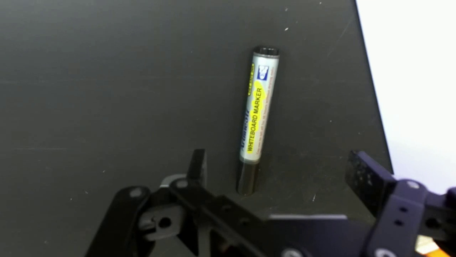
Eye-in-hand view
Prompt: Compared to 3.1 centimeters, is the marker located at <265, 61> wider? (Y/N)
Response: N.

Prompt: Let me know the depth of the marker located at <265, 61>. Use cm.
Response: It's roughly 18.2 centimeters from the lens.

